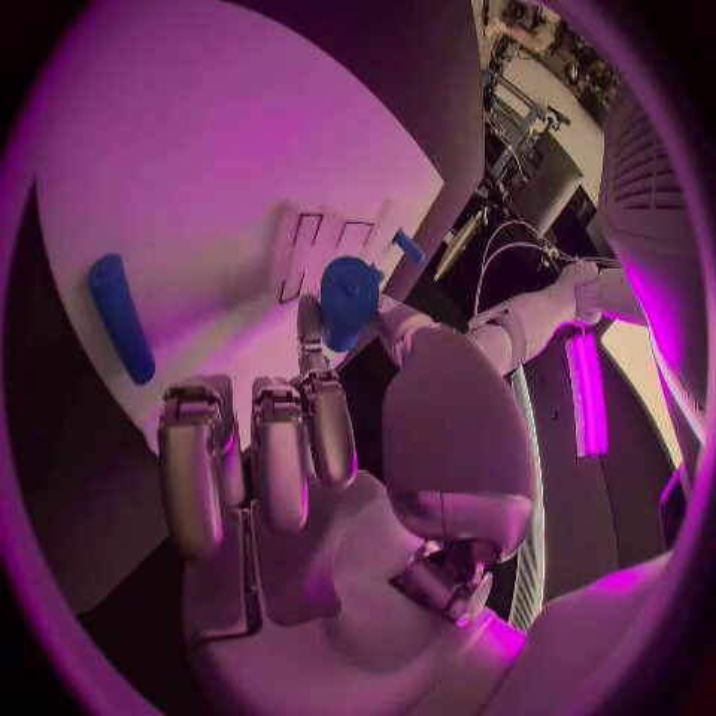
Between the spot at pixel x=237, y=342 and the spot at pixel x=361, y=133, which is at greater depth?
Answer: the spot at pixel x=237, y=342
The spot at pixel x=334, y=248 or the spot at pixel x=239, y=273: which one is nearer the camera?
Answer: the spot at pixel x=239, y=273
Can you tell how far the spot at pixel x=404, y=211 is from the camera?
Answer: approximately 21.7 cm
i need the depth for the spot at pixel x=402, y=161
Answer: approximately 14.6 cm
